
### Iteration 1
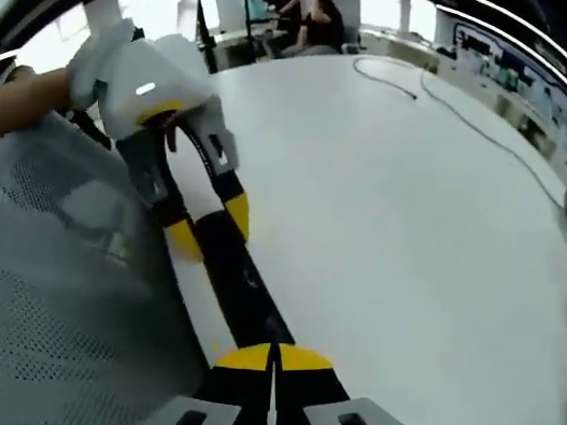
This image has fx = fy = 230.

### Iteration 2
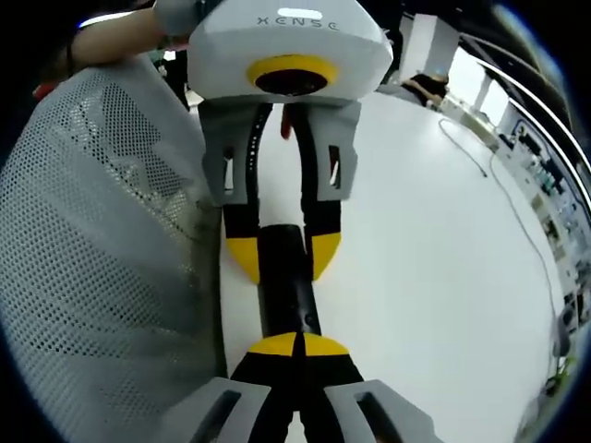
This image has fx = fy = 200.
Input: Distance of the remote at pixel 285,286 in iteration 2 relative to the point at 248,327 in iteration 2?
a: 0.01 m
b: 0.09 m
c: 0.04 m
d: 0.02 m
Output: c
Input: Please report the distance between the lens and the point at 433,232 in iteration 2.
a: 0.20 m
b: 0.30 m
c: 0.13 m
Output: a
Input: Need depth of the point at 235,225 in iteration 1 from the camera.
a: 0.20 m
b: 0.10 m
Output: a
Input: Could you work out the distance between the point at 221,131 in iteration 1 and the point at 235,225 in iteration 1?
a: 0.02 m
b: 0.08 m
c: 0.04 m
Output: b
